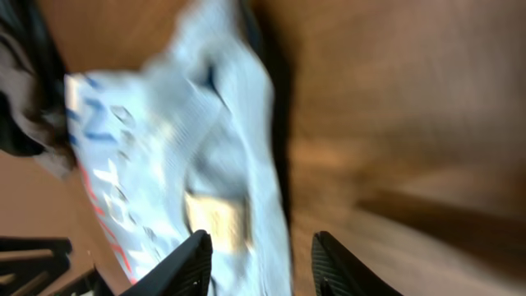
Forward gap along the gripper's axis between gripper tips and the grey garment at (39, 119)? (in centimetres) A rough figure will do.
29
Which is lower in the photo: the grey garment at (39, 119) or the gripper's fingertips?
the gripper's fingertips
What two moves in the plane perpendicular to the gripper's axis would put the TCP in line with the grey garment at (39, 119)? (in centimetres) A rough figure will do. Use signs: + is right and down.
-32, 5
